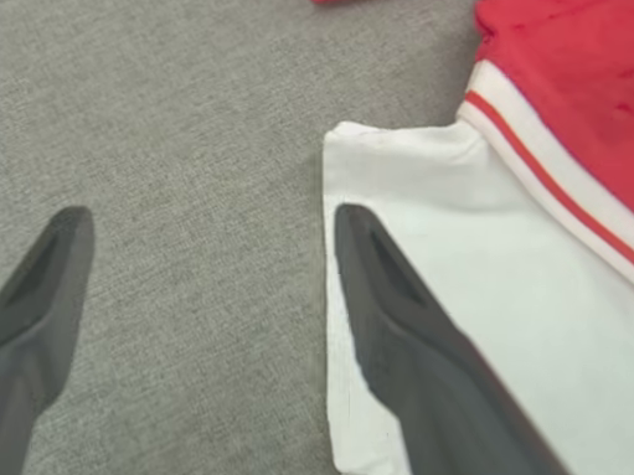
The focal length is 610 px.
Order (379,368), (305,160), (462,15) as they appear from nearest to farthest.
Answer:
(379,368)
(305,160)
(462,15)

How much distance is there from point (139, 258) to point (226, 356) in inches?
1.67

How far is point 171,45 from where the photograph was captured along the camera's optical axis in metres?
0.22

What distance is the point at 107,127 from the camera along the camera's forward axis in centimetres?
20.6

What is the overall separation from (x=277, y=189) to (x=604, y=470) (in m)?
0.12

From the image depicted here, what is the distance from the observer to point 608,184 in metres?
0.20

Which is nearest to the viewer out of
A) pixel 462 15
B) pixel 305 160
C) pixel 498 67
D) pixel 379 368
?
pixel 379 368

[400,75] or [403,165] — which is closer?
[403,165]

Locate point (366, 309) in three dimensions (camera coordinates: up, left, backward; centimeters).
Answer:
(-1.0, -0.7, -8.9)

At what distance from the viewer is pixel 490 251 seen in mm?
207

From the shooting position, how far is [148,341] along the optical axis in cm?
18.9

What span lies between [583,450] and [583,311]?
0.04 m

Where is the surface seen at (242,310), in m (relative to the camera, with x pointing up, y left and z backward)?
(-0.023, 0.024, -0.194)

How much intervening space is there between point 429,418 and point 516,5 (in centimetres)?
17.4

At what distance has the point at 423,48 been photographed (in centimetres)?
22.5

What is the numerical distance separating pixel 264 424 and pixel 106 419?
0.05 m

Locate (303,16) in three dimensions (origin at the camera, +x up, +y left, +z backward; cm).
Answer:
(8.3, 0.5, -22.5)

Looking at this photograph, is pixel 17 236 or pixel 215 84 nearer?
pixel 17 236

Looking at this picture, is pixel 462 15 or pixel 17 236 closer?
pixel 17 236

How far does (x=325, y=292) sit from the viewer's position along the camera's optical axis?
7.81 inches

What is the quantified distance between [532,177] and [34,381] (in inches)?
6.51

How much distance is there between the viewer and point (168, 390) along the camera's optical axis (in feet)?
0.61

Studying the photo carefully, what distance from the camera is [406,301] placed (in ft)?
0.28
